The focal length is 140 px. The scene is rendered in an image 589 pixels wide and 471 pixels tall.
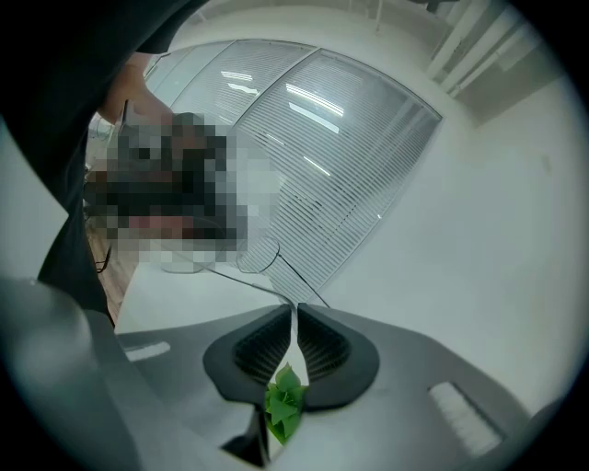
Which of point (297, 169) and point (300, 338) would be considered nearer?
point (300, 338)

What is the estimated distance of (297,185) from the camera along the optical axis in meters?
0.718

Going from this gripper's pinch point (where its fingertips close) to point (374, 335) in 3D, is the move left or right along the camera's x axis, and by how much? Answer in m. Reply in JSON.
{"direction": "right", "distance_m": 0.047}

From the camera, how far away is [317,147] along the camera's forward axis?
2.226 feet

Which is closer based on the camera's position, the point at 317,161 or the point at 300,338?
the point at 300,338

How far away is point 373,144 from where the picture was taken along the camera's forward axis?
24.82 inches

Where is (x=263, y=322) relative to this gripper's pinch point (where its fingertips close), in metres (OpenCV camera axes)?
(-0.012, -0.001, -0.033)

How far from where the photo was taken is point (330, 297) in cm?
67.8

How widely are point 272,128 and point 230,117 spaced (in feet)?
1.134

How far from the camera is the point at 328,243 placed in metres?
0.729

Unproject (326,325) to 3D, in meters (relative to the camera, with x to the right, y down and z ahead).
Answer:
(0.017, 0.051, 0.069)

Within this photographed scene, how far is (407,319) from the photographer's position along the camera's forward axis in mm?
384

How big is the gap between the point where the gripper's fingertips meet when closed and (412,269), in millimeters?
608

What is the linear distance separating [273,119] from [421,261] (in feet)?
3.462

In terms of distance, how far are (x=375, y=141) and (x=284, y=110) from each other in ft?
1.840

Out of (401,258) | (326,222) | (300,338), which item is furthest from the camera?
(326,222)

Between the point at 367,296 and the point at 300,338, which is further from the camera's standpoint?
the point at 367,296

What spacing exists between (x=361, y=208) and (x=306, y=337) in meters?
0.721

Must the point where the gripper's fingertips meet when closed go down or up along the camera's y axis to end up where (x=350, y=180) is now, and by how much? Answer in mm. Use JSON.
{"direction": "up", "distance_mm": 340}

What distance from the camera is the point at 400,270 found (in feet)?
1.636

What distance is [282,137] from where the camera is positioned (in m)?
0.698

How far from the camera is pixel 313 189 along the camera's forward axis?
71.0cm

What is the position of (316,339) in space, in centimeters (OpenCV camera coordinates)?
(1.3, 6.6, 7.4)

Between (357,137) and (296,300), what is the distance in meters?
0.991

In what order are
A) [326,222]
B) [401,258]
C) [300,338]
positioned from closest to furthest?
1. [300,338]
2. [401,258]
3. [326,222]

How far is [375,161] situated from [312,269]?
2.266ft

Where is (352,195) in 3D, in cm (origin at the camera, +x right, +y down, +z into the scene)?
(30.3, -20.8, 68.6)
